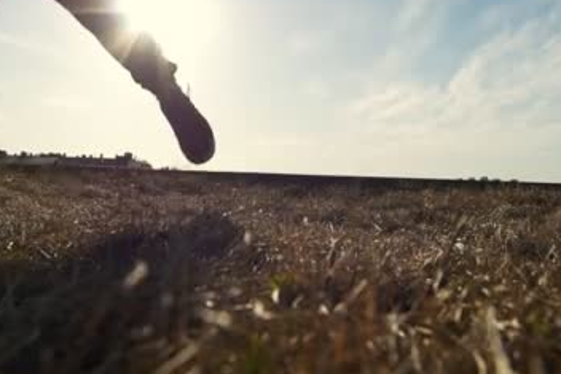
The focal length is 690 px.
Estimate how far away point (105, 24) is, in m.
1.558
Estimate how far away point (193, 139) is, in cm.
167.3
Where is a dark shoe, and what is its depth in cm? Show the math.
Location: (172, 101)
Edge pixels: (136, 42), (207, 159)
Apparent size = √((207 − 136)² + (159 − 42)²) = 137 px
Actual size ≈ 33.0 cm
Distance from the camera = focal length × actual size / apparent size = 690 × 33.0 / 137 = 166.2 cm
